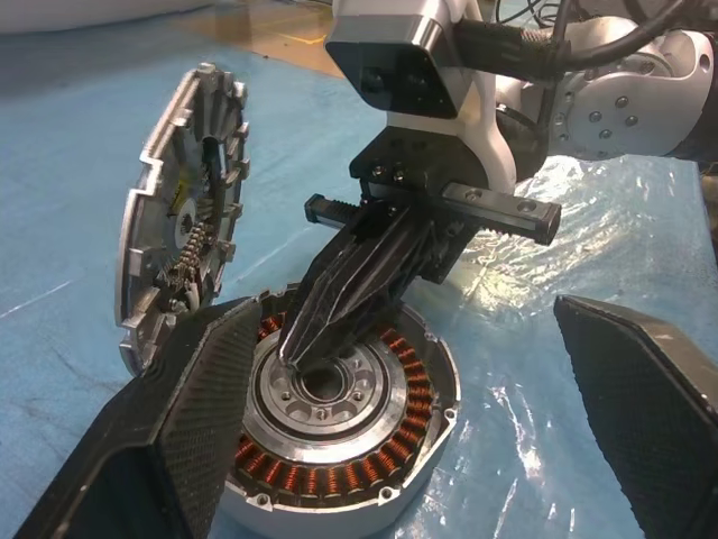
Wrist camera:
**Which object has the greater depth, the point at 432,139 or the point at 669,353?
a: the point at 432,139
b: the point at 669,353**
a: the point at 432,139

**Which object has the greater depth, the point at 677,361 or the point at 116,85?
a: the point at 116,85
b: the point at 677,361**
a: the point at 116,85

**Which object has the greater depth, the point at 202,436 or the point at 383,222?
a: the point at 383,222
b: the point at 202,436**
a: the point at 383,222

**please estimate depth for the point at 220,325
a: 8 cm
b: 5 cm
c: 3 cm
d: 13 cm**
a: 8 cm

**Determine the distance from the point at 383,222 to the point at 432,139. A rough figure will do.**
4 cm.

